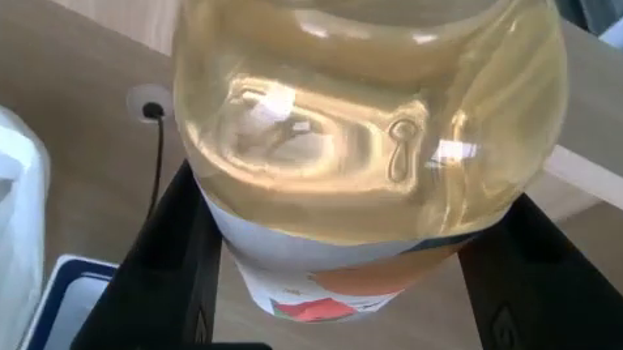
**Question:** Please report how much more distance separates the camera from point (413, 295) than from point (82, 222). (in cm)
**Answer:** 12.2 cm

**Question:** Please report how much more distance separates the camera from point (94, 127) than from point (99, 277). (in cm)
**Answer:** 8.9 cm

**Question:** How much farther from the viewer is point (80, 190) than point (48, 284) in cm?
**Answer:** 7.5 cm

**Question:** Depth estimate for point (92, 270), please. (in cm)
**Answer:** 36.1 cm

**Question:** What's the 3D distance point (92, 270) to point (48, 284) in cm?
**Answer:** 3.4 cm

